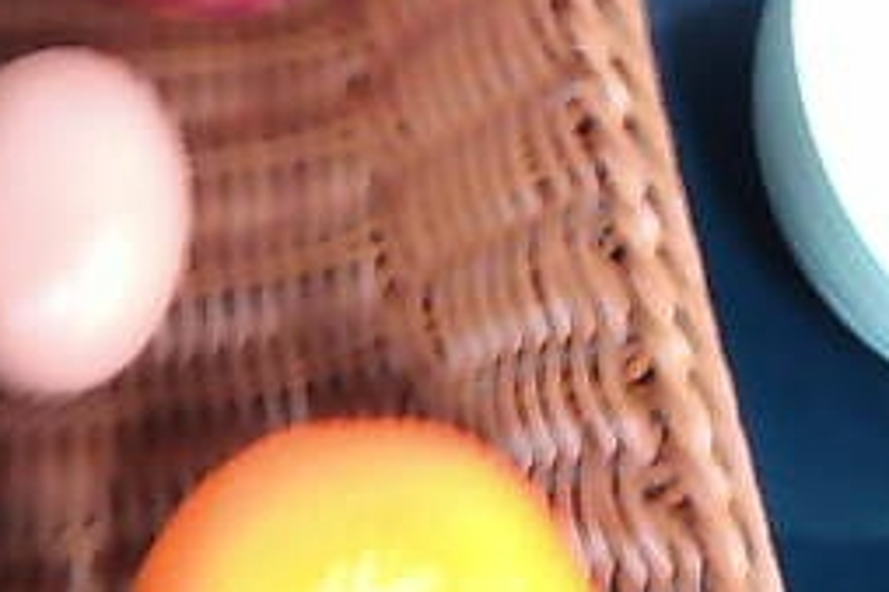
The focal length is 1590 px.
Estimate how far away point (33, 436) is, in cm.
29.1
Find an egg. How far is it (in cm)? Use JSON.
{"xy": [61, 215], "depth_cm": 25.7}
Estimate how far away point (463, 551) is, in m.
0.239
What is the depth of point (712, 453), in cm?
26.1
